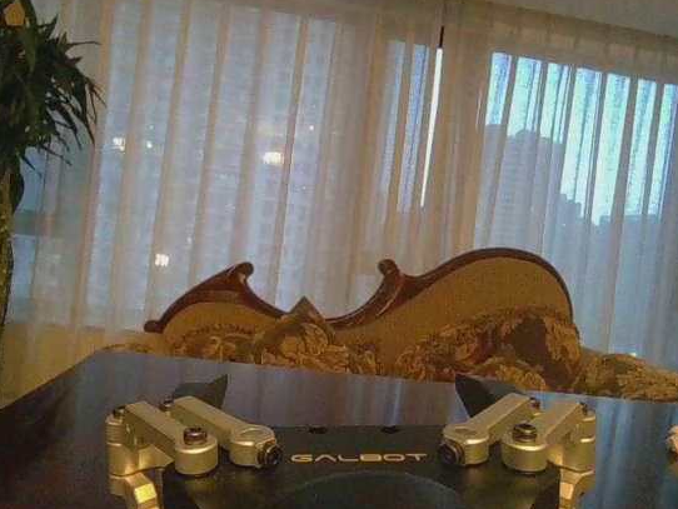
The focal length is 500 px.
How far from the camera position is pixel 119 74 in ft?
7.572

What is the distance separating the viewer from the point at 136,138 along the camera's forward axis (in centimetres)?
232.4

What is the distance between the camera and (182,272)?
236.9 centimetres

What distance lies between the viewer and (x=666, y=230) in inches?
109.73

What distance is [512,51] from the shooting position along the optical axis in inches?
104.49

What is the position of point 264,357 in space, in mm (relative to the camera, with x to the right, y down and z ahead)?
(-226, 312, 1484)

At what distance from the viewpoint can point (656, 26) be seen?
8.076 ft

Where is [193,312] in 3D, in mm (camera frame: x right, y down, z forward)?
(-525, 208, 1752)

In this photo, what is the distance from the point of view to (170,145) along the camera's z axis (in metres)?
2.350

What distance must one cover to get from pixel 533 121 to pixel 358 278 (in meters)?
1.261

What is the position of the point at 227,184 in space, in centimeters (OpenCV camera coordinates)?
(-54.6, -34.2, 239.8)

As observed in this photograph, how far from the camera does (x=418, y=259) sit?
2593 millimetres

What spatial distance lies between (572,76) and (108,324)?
8.918ft

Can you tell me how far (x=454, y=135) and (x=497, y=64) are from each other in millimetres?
444

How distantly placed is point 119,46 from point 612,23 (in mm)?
2379

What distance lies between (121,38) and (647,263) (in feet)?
9.746

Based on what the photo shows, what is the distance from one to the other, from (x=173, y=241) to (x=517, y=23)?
210.9cm

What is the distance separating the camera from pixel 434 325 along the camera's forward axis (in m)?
1.817
